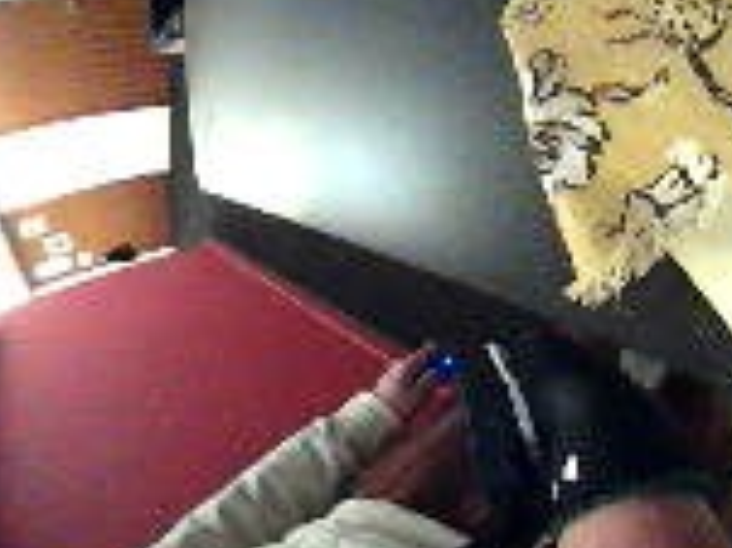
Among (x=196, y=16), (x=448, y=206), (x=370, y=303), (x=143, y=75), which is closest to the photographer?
(x=448, y=206)

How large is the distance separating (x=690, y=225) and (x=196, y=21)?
74.9cm

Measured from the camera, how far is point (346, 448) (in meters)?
0.464

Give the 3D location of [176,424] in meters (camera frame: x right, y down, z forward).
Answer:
(-0.840, 0.649, 1.490)

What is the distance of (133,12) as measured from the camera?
2517 millimetres

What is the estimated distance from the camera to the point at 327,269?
2247mm

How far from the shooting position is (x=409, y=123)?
30.1 centimetres

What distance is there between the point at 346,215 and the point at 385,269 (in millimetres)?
1478

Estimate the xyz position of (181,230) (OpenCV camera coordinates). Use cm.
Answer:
(-214.0, -51.2, 414.6)

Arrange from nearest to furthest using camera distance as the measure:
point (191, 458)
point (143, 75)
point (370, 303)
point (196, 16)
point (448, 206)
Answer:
1. point (448, 206)
2. point (196, 16)
3. point (191, 458)
4. point (370, 303)
5. point (143, 75)

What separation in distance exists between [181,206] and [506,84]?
4.302 m

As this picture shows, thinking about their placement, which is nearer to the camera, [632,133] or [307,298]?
[632,133]

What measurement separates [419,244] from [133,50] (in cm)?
379.3

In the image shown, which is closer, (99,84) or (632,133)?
(632,133)

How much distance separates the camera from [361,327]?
220.4 cm

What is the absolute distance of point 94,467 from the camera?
121.4cm

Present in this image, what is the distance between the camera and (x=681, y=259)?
0.173 metres

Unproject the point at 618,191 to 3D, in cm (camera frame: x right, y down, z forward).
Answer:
(11.5, -3.9, 14.8)

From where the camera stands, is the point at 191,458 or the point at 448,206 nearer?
the point at 448,206

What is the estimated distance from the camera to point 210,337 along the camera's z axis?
81.61 inches

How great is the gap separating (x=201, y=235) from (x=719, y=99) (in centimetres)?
405.0

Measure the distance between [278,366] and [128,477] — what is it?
900 mm

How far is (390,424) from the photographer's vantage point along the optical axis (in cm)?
49.7
